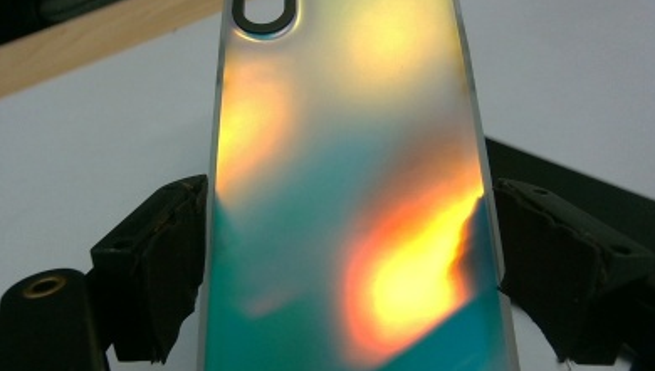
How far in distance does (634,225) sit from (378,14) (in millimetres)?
157

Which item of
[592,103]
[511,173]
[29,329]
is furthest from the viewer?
[592,103]

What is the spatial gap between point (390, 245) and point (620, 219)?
0.15m

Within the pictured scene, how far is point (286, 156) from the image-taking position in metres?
0.08

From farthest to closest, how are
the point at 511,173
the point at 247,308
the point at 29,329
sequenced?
the point at 511,173 > the point at 247,308 > the point at 29,329

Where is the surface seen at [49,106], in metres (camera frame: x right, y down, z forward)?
(-0.185, -0.053, 0.235)

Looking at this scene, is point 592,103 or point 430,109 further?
point 592,103

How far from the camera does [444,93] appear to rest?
0.09 metres

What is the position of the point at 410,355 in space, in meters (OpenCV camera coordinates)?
(0.017, 0.035, 0.076)

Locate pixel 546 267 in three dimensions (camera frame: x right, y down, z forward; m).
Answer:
(0.044, 0.017, 0.075)

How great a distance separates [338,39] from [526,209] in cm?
5.9

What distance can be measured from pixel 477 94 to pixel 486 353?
180mm

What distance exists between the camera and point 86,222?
7.62 inches

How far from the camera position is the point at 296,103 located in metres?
0.09

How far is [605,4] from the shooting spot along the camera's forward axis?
0.25m

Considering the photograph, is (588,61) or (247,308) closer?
(247,308)

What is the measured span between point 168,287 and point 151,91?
0.670 ft

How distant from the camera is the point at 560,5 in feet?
0.84

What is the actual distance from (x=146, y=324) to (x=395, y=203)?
56mm

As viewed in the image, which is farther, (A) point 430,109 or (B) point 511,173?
(B) point 511,173

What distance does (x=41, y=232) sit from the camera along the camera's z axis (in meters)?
0.19

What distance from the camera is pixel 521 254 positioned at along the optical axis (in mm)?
80

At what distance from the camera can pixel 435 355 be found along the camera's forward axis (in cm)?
7.7
